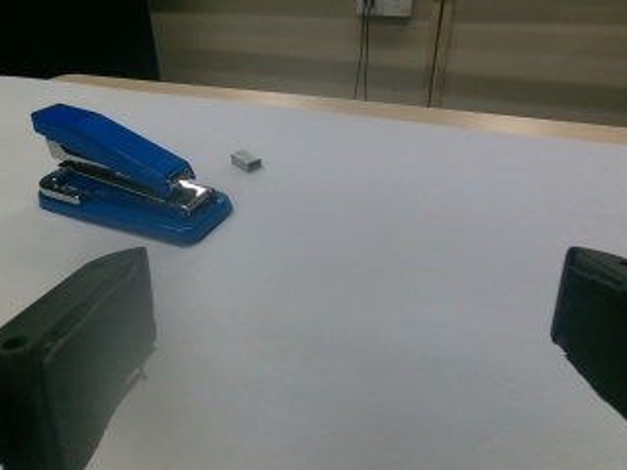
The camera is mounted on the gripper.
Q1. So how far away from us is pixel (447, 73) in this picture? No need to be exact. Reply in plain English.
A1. The z-distance from the camera to pixel (447, 73) is 139 centimeters.

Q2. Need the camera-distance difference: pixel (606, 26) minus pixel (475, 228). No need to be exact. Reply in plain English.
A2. The difference in camera distance, pixel (606, 26) minus pixel (475, 228), is 94 centimeters.

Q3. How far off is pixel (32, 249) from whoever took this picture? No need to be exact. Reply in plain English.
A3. The range from the camera to pixel (32, 249) is 25 centimeters.

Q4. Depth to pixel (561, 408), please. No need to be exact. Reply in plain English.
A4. In camera coordinates, pixel (561, 408) has a depth of 16 centimeters.

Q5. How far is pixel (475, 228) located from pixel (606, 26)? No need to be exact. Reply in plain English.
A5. Going straight from pixel (475, 228) to pixel (606, 26) covers 133 centimeters.

